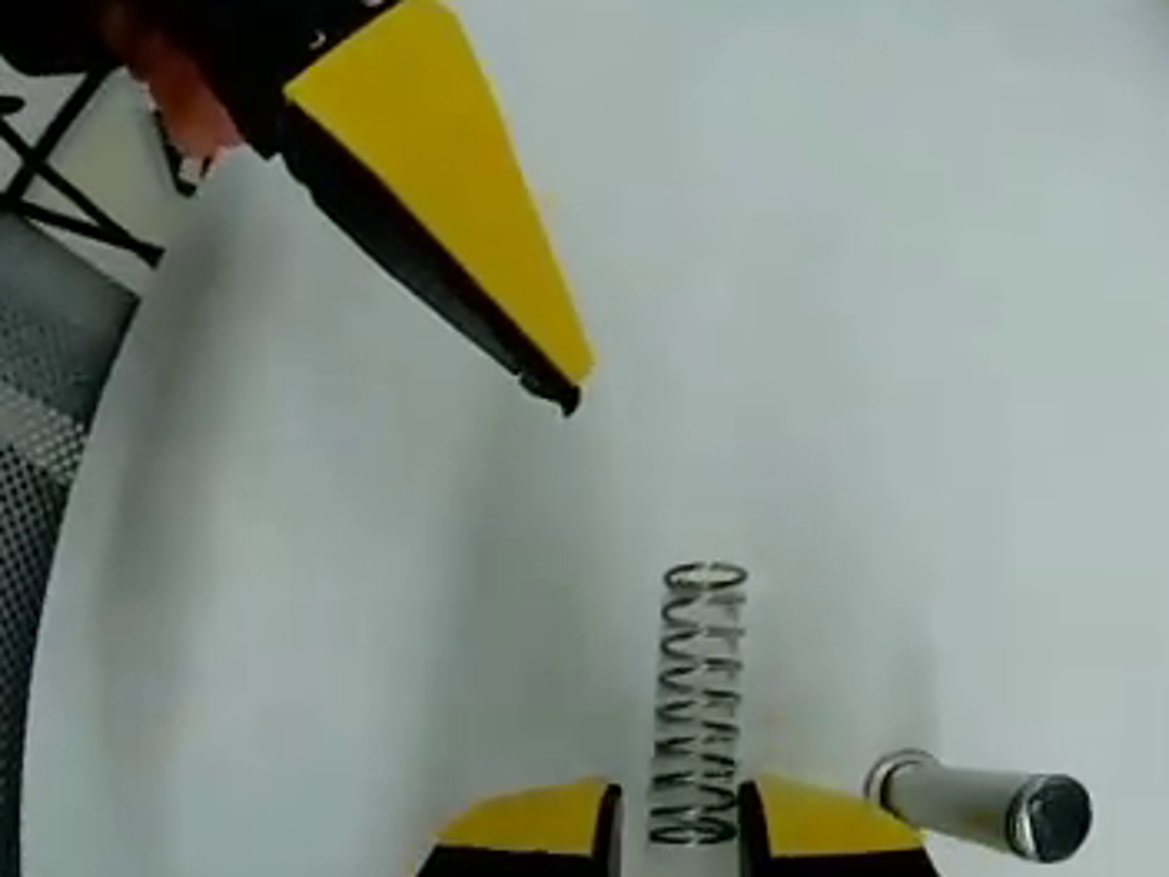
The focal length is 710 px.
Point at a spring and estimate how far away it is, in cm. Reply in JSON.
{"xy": [705, 592], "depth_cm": 13.5}
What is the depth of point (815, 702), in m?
0.13
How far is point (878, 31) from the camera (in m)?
0.21
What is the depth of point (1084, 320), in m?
0.16
